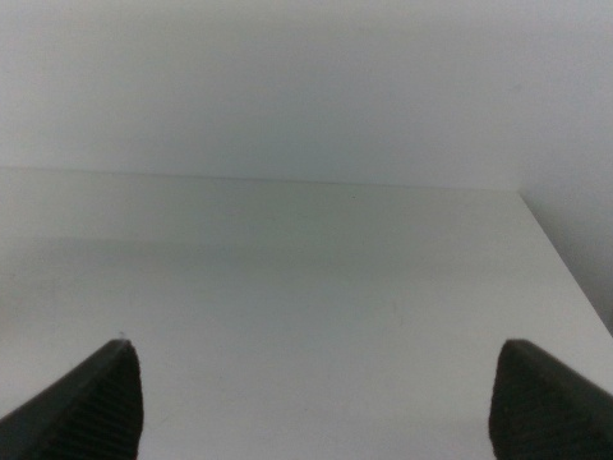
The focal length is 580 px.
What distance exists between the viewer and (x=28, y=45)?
590mm

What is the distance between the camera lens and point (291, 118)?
620 millimetres

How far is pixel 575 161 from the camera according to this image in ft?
2.080

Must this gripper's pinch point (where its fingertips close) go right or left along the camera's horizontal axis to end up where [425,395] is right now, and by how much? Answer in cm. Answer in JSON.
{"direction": "right", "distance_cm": 7.2}

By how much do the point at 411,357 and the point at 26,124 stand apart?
0.493 meters

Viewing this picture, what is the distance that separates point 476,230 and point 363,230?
0.111 meters

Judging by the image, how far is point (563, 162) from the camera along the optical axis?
25.01 inches

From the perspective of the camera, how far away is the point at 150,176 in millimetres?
653

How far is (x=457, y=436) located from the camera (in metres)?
0.335

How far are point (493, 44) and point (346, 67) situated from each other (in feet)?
0.473

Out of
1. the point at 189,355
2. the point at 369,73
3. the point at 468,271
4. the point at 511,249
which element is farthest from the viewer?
the point at 369,73

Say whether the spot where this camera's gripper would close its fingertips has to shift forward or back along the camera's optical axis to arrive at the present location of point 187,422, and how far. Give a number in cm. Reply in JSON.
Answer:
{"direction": "forward", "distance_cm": 21.1}

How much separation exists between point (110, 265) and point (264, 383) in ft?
0.637

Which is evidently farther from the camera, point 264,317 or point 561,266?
point 561,266

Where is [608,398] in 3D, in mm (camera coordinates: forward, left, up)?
(94, -48, -27)

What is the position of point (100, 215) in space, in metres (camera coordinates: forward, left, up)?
(0.561, 0.203, 0.014)

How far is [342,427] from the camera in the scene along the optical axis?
0.335 m

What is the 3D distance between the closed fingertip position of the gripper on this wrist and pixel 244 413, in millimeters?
236

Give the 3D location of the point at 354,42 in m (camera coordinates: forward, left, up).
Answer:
(0.583, -0.048, 0.187)

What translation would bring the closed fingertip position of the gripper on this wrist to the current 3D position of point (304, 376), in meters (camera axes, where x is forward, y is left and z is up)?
(0.252, 0.003, -0.061)

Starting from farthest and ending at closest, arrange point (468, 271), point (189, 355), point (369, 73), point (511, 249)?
point (369, 73)
point (511, 249)
point (468, 271)
point (189, 355)

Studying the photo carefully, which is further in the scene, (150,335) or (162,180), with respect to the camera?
(162,180)

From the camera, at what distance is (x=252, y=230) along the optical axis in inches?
21.60

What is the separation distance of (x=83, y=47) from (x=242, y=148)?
193 millimetres

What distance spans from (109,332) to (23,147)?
0.347 meters

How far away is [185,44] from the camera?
0.587 meters

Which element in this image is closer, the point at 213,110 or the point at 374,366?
the point at 374,366
